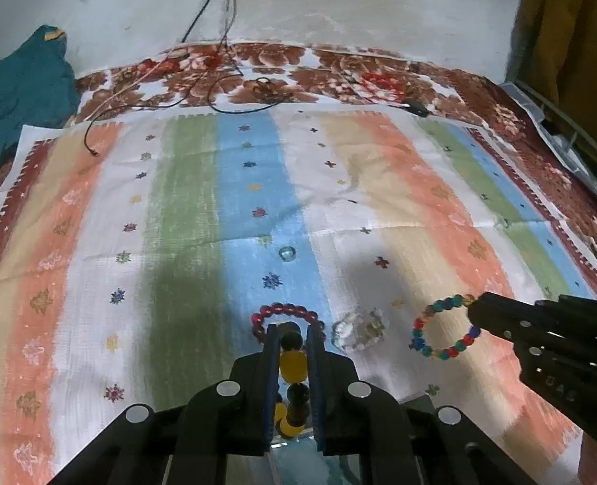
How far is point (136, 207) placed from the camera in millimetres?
393

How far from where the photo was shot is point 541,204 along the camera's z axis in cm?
56.9

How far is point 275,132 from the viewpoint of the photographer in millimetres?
560

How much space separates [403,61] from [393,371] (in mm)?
1050

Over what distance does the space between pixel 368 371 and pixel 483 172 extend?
0.582 meters

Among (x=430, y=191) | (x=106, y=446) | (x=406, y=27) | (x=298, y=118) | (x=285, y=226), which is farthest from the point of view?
(x=406, y=27)

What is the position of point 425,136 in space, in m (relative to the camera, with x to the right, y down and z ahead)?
(0.317, -0.270, 0.654)

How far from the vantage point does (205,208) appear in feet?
1.339

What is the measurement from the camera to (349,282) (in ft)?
1.148

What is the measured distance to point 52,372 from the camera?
0.218 m

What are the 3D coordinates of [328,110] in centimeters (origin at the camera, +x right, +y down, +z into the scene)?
(7.2, -32.2, 66.1)

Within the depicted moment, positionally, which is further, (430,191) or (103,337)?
(430,191)

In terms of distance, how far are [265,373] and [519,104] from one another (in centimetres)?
137.3

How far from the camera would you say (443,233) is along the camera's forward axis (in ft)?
1.406

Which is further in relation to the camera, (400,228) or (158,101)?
(158,101)

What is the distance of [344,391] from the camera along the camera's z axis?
0.075 meters

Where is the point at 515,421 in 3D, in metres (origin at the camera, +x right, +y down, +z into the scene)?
(0.274, 0.215, 0.238)

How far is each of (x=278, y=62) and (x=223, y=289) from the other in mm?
752

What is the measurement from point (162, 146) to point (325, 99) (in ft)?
1.416

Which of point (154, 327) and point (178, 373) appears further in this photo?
point (154, 327)

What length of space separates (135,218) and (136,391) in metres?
0.247

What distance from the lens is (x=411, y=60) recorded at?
2.951 feet

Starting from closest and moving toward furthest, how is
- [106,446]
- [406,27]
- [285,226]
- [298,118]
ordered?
[106,446]
[285,226]
[298,118]
[406,27]
